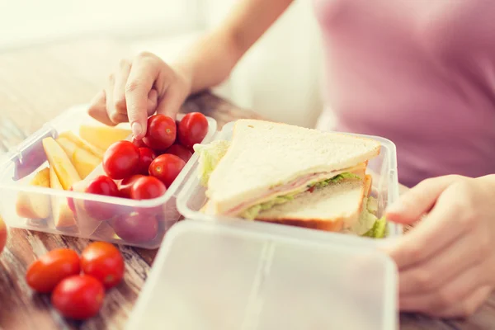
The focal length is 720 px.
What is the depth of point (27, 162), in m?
0.573
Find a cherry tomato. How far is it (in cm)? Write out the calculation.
Pixel: (52, 269)
Opposite edges: (27, 283), (77, 255)
Span in the image = sqrt((77 - 27)^2 + (283 - 255)^2) = 57 px
Actual span ≈ 3.6 cm
Depth = focal length * actual span / span in the image = 720 * 3.6 / 57 = 45.5 cm
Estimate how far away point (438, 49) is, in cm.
61.9
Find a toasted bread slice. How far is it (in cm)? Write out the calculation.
Pixel: (279, 161)
Opposite edges: (209, 179), (376, 141)
Span in the image = sqrt((376 - 209)^2 + (179 - 141)^2) = 171 px
Actual span ≈ 12.4 cm
Depth = focal length * actual span / span in the image = 720 * 12.4 / 171 = 52.2 cm
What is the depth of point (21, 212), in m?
0.520
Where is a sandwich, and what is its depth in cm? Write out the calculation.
Pixel: (291, 177)
Opposite edges: (199, 161), (369, 190)
Span in the image = sqrt((369 - 199)^2 + (190 - 161)^2) = 172 px
Actual span ≈ 12.3 cm
Depth = focal length * actual span / span in the image = 720 * 12.3 / 172 = 51.5 cm
